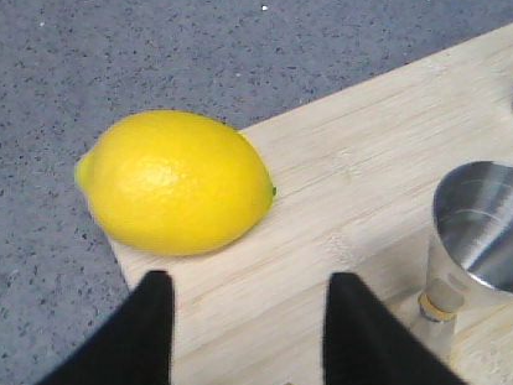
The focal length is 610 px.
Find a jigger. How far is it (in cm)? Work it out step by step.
Location: (507, 237)
Edge pixels: (439, 183), (508, 299)
Apparent size = √((508 − 439)² + (299 − 183)²) = 135 px
True size ≈ 4.2 cm
Depth = focal length × true size ÷ apparent size = 610 × 4.2 ÷ 135 = 19.0 cm
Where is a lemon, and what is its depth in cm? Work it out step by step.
Location: (174, 183)
Edge pixels: (96, 219), (250, 145)
Apparent size = √((250 − 96)² + (219 − 145)²) = 171 px
True size ≈ 7.5 cm
Depth = focal length × true size ÷ apparent size = 610 × 7.5 ÷ 171 = 26.8 cm
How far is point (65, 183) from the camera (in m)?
0.340
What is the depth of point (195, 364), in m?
0.273
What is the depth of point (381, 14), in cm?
44.1
